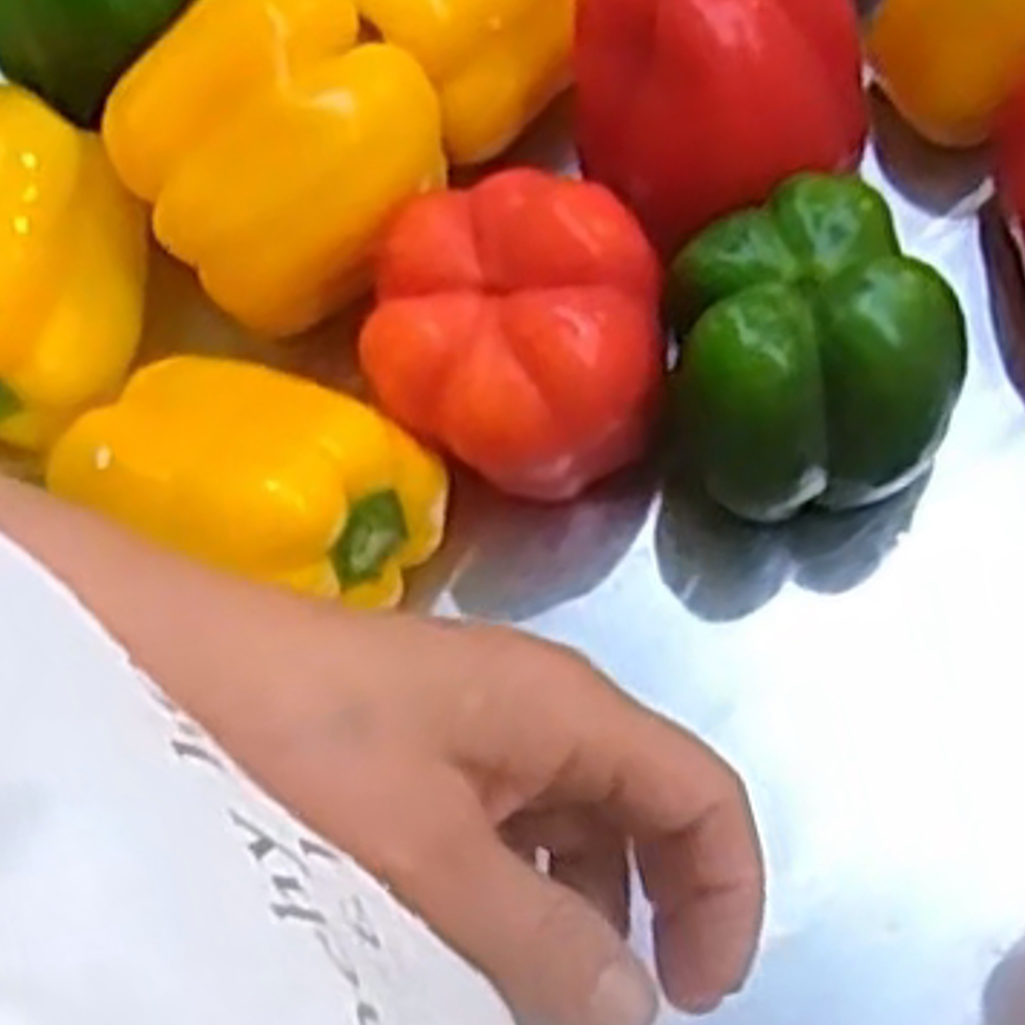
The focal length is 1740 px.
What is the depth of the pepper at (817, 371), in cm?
48.5
